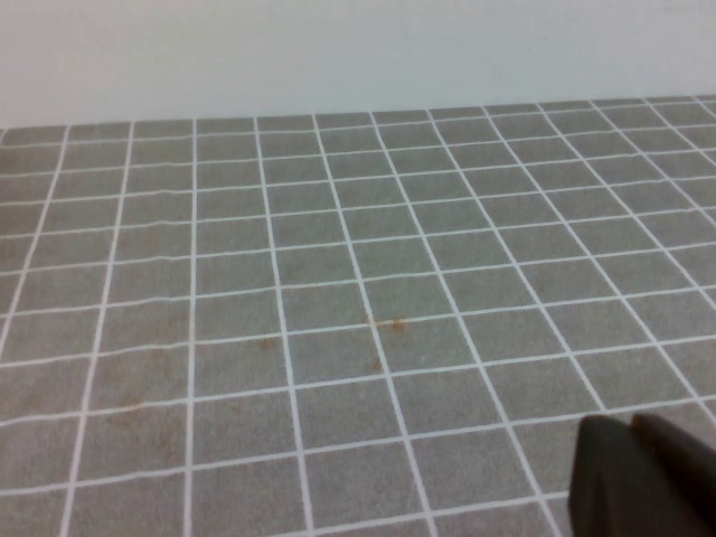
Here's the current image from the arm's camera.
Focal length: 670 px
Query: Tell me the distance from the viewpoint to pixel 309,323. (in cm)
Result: Roughly 38.4 cm from the viewpoint.
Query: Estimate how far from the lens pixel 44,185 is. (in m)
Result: Roughly 0.465 m.
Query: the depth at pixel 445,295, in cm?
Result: It's 41.2 cm away.
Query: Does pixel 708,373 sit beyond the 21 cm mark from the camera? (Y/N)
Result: Y
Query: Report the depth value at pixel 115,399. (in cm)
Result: 32.9 cm or so.
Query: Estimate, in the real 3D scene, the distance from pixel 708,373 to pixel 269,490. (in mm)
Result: approx 249 mm
